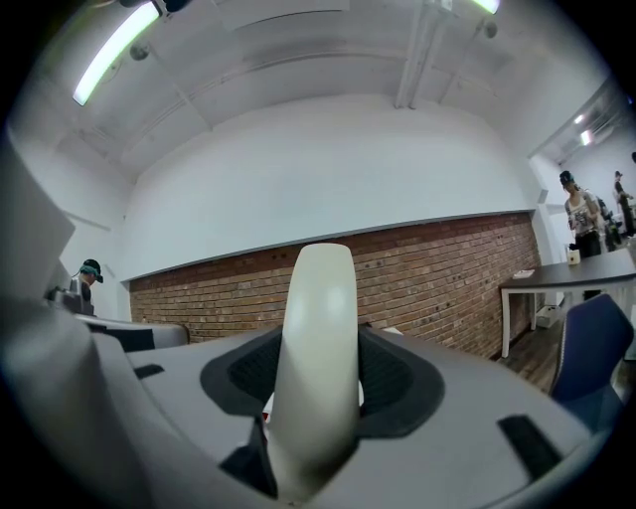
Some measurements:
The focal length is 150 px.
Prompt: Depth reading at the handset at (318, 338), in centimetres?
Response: about 9.0 centimetres

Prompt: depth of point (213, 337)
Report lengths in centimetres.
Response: about 100.3 centimetres

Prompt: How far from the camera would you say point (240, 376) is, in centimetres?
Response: about 5.7 centimetres

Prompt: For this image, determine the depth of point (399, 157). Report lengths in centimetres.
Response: about 103.5 centimetres

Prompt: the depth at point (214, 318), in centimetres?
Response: about 103.6 centimetres

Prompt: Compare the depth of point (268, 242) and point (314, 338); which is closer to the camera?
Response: point (314, 338)

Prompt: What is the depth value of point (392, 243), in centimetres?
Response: about 104.1 centimetres

